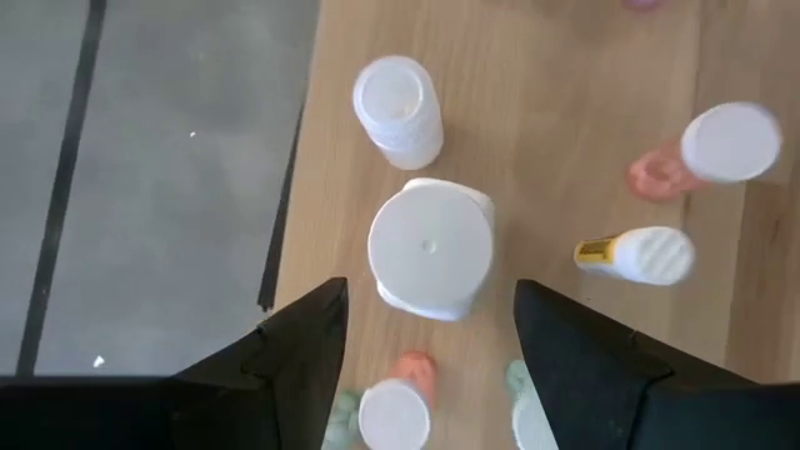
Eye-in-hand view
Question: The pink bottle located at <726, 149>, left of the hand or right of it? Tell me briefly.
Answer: Right, judging by the image.

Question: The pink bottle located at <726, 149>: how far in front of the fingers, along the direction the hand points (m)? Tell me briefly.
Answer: The pink bottle located at <726, 149>: 0.037 m.

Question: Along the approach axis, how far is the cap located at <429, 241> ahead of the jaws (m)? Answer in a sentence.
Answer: That'd be 0.016 m.

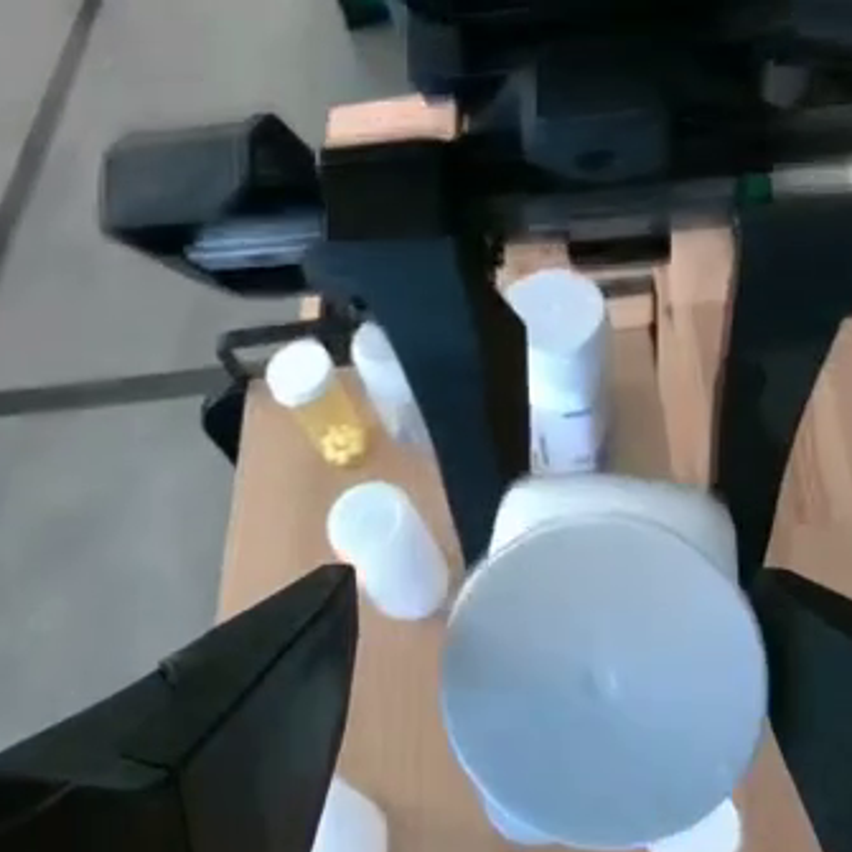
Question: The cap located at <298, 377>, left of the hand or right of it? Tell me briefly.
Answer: Left, judging by the image.

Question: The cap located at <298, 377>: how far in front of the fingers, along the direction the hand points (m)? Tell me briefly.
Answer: The cap located at <298, 377>: 0.224 m.

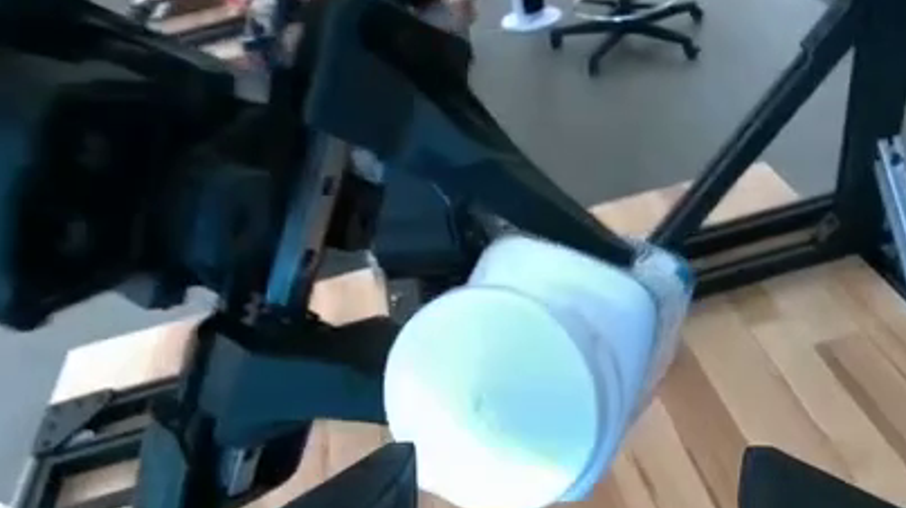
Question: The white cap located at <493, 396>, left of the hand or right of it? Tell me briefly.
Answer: Left, judging by the image.

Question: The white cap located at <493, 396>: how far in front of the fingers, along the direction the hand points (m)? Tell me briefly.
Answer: The white cap located at <493, 396>: 0.045 m.

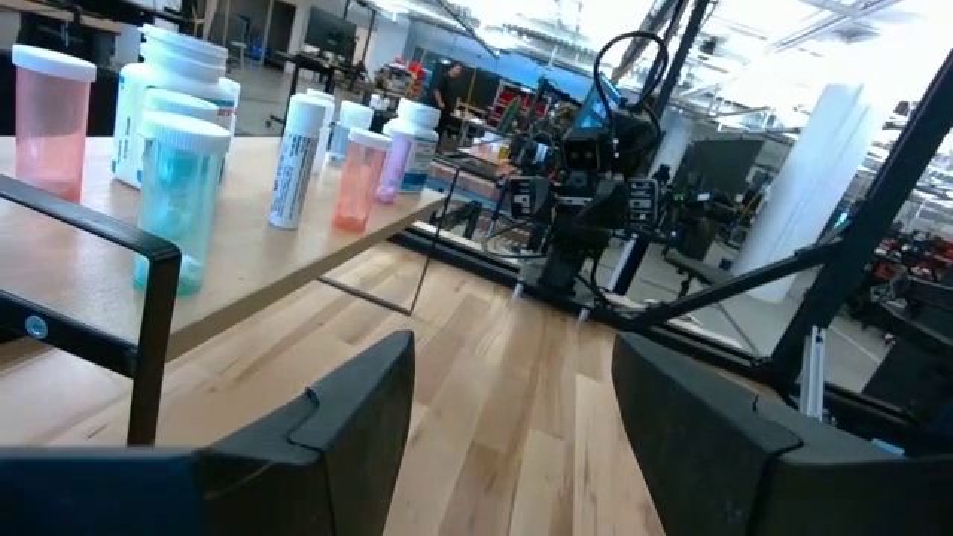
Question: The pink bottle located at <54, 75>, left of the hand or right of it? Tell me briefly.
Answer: Left, judging by the image.

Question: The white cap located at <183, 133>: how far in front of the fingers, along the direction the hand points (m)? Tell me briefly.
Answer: The white cap located at <183, 133>: 0.062 m.

